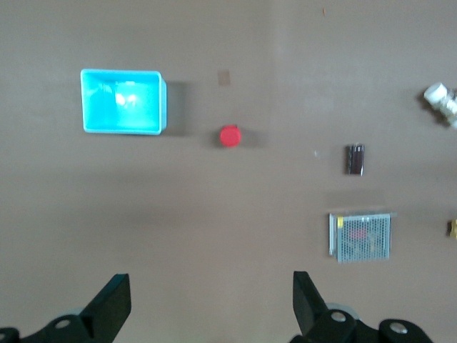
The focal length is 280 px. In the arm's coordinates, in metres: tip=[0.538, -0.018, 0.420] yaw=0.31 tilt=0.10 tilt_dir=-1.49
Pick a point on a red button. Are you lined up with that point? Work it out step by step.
Red button: at (230, 133)
Going straight down, the gripper lands at: (230, 166)
Gap right in the picture ~ 0.004 m
Gap up in the picture ~ 0.071 m
Picture right, in the arm's axes = (cos(yaw), sin(yaw)) = (cos(0.31), sin(0.31)) = (0.952, 0.305)
Picture up, in the arm's axes = (-sin(yaw), cos(yaw)) = (-0.305, 0.952)
Move = gap right * picture right + gap up * picture up = 0.004 * (0.952, 0.305) + 0.071 * (-0.305, 0.952) = (-0.018, 0.069) m
Target = tip + move = (0.538, -0.018) + (-0.018, 0.069) = (0.520, 0.051) m
Length of the move = sqrt((-0.018)**2 + 0.069**2) = 0.071 m
Lined up (within 0.02 m)? 0.071 >= 0.02, so no
